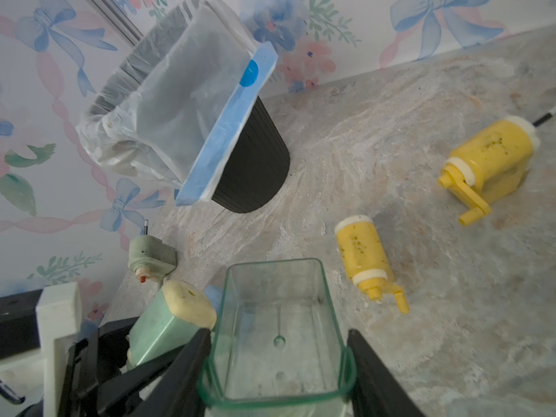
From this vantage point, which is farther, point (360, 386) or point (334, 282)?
point (334, 282)

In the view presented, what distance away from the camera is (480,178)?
9.13 inches

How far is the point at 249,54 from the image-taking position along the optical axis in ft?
0.955

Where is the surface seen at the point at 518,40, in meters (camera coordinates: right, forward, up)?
(0.373, 0.353, 0.243)

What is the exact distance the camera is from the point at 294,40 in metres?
0.510

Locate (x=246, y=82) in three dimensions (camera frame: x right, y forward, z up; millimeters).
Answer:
(-39, 290, 145)

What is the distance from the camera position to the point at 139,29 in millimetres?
635

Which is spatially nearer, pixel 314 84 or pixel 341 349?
pixel 341 349

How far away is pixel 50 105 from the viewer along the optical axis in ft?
1.764

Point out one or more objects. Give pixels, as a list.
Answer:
- pencil sharpener tray (278, 325)

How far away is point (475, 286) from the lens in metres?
0.251

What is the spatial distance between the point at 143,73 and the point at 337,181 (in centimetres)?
38.2

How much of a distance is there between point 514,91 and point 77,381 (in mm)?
589

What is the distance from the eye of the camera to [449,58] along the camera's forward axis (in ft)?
1.316

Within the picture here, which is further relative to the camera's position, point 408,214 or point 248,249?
point 248,249

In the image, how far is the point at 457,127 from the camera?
0.340 meters

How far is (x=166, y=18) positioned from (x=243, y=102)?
0.786ft

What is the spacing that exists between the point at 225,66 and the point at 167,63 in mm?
65
